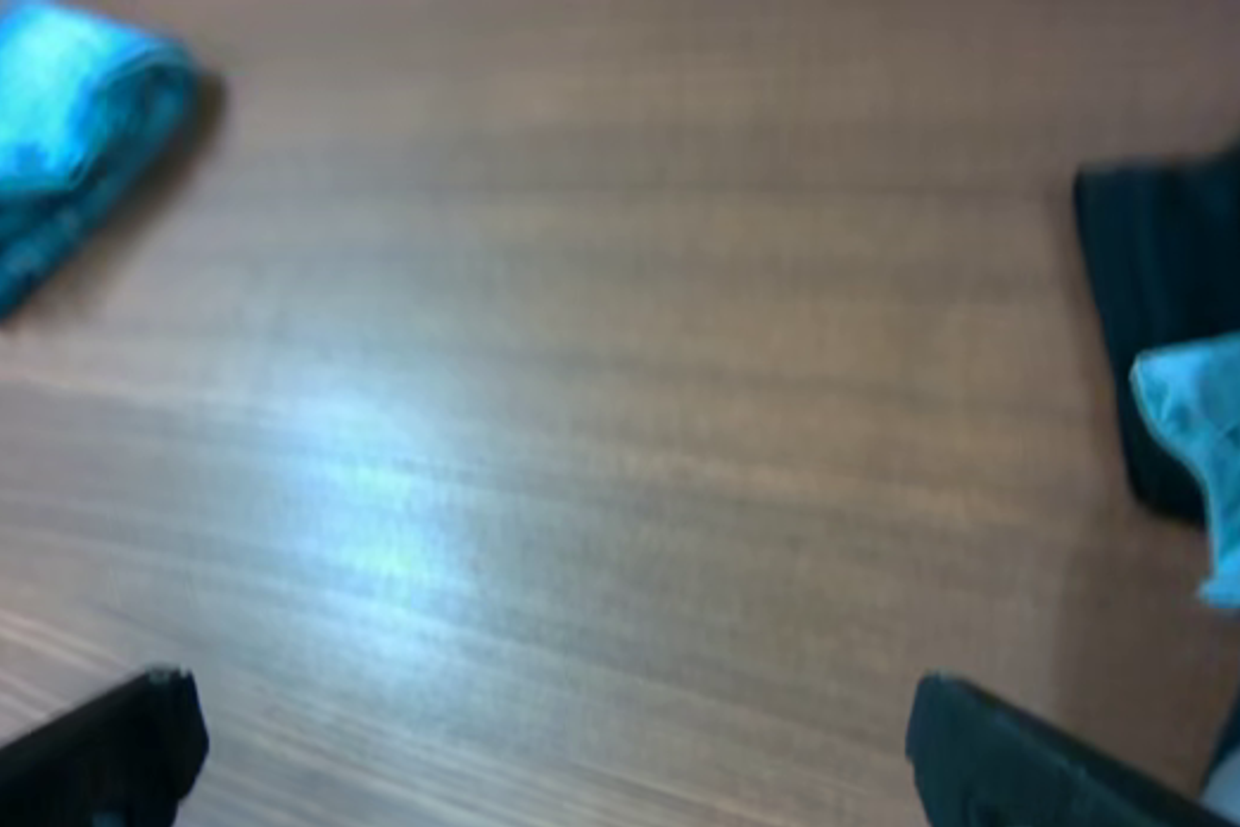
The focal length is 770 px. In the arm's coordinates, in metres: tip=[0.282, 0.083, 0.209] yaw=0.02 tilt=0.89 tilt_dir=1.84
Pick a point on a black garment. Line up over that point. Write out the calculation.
Black garment: at (1188, 224)
Going straight down, the gripper lands at: (731, 751)
Error right in the image ≈ 0.192 m
Error up in the image ≈ 0.186 m
Image right, in the arm's axes = (cos(yaw), sin(yaw)) = (cos(0.02), sin(0.02)) = (1.000, 0.020)
Image up, in the arm's axes = (-sin(yaw), cos(yaw)) = (-0.020, 1.000)
Move = error right × image right + error up × image up = 0.192 × (1.000, 0.020) + 0.186 × (-0.020, 1.000) = (0.188, 0.190) m
Target = tip + move = (0.282, 0.083) + (0.188, 0.190) = (0.470, 0.273) m
Distance to move = √(0.188² + 0.190²) = 0.267 m
Lined up to begin with (within 0.02 m)? 0.267 ≥ 0.02, so no
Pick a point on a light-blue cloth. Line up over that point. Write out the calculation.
Light-blue cloth: at (1193, 379)
Going straight down, the gripper lands at: (731, 751)
Error right in the image ≈ 0.171 m
Error up in the image ≈ 0.118 m
Image right, in the arm's axes = (cos(yaw), sin(yaw)) = (cos(0.02), sin(0.02)) = (1.000, 0.020)
Image up, in the arm's axes = (-sin(yaw), cos(yaw)) = (-0.020, 1.000)
Move = error right × image right + error up × image up = 0.171 × (1.000, 0.020) + 0.118 × (-0.020, 1.000) = (0.169, 0.121) m
Target = tip + move = (0.282, 0.083) + (0.169, 0.121) = (0.451, 0.204) m
Distance to move = √(0.169² + 0.121²) = 0.208 m
Lined up to begin with (within 0.02 m)? 0.208 ≥ 0.02, so no
